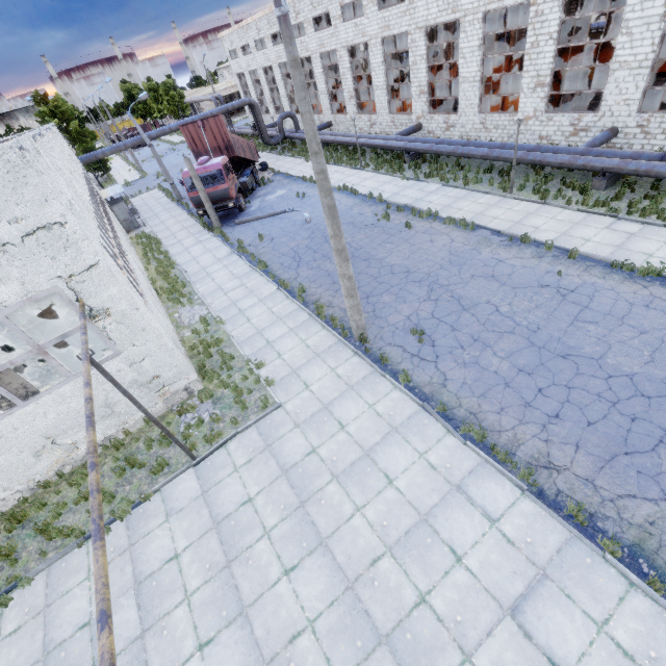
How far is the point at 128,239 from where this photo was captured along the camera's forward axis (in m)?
23.5

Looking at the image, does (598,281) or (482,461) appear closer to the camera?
(482,461)

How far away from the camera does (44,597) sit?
25.9 feet

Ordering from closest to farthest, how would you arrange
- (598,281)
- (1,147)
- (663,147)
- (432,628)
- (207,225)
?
1. (432,628)
2. (1,147)
3. (598,281)
4. (663,147)
5. (207,225)

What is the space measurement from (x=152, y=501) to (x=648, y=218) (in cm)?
1996

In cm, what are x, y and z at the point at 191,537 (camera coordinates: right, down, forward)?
(-344, 498, 812)

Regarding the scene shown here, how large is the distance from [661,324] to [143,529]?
15.2 metres

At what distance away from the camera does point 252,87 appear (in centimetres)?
4584

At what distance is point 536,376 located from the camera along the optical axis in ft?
30.0

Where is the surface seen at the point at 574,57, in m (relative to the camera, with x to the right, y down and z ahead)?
(20.05, -22.81, 27.59)

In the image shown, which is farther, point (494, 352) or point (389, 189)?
point (389, 189)

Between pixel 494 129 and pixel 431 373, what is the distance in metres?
20.6

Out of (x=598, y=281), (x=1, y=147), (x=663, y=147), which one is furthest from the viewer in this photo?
(x=663, y=147)

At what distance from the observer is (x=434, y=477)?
785 centimetres

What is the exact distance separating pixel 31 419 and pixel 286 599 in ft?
27.5

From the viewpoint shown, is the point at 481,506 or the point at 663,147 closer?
the point at 481,506

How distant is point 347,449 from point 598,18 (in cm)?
6361

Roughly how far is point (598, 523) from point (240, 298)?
14365 millimetres

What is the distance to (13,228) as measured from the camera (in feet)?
23.8

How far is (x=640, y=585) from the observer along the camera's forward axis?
567 centimetres

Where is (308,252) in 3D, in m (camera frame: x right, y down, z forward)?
(-1.29, -4.26, 17.58)

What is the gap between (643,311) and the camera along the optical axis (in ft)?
32.4

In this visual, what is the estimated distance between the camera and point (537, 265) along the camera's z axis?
41.1 ft
